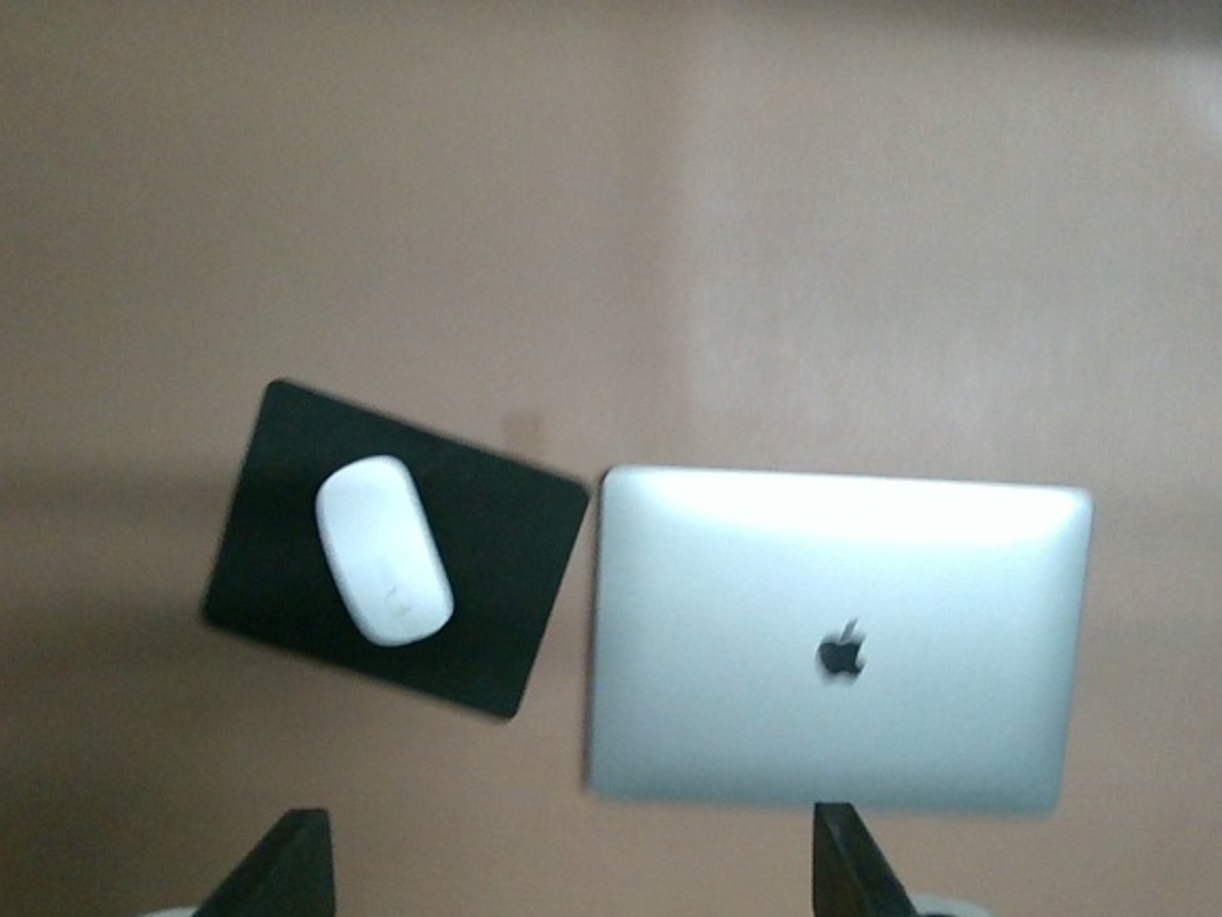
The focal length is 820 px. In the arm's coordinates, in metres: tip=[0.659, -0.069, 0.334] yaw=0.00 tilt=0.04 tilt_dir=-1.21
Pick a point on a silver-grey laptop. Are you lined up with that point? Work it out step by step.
Silver-grey laptop: at (816, 637)
Going straight down, the gripper lands at: (604, 548)
Offset right in the image ≈ 0.130 m
Offset up in the image ≈ -0.058 m
Image right, in the arm's axes = (cos(yaw), sin(yaw)) = (cos(0.00), sin(0.00)) = (1.000, 0.000)
Image up, in the arm's axes = (-sin(yaw), cos(yaw)) = (0.000, 1.000)
Move = offset right × image right + offset up × image up = 0.130 × (1.000, 0.000) + (-0.058) × (0.000, 1.000) = (0.130, -0.058) m
Target = tip + move = (0.659, -0.069) + (0.130, -0.058) = (0.789, -0.127) m
Length of the move = √(0.130² + (-0.058)²) = 0.142 m
Lined up (within 0.02 m)? 0.142 ≥ 0.02, so no
